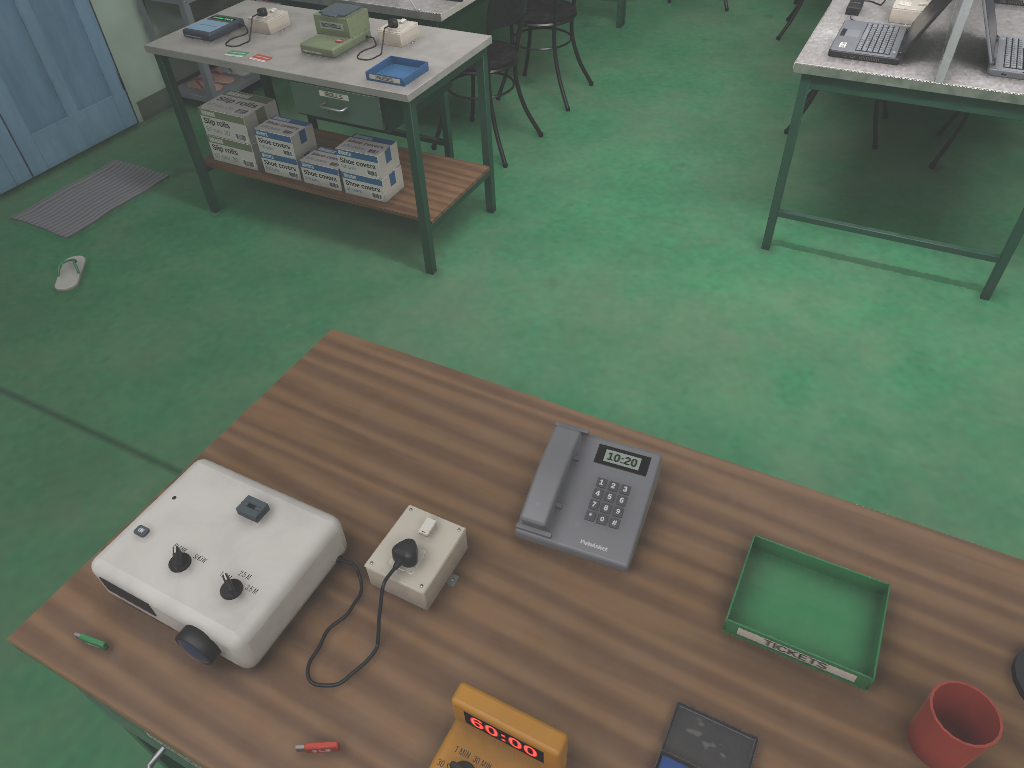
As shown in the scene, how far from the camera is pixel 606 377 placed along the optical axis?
2565 mm

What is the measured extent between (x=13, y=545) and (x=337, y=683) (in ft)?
5.385

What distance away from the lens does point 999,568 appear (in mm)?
1131

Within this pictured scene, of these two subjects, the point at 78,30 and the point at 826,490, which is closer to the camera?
the point at 826,490

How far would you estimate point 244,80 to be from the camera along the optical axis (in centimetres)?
434.6

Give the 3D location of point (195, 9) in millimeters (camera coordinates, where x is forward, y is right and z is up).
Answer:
(4313, -1847, 2185)

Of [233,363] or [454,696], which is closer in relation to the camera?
[454,696]

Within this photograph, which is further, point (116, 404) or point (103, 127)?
point (103, 127)

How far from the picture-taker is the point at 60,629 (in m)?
1.115

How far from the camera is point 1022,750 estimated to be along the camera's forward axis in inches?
37.16

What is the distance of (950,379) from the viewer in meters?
2.497

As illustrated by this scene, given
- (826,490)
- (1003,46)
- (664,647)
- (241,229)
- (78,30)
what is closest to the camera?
(664,647)

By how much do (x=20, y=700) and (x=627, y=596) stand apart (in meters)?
1.613

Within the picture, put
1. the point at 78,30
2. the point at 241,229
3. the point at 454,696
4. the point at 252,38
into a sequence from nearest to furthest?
the point at 454,696
the point at 252,38
the point at 241,229
the point at 78,30

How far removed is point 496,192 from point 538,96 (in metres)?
1.101

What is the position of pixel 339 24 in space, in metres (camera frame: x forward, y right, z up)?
(2.764, -0.645, 1.344)

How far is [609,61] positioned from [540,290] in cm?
239.6

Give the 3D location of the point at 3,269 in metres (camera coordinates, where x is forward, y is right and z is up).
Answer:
(3.184, -2.190, 0.493)

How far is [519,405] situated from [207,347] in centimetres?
177.5

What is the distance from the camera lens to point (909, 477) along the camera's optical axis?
2207 millimetres

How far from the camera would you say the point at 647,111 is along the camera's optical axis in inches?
160.51

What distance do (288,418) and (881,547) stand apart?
105.9 cm

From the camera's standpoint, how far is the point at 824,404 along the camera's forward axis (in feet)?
7.988
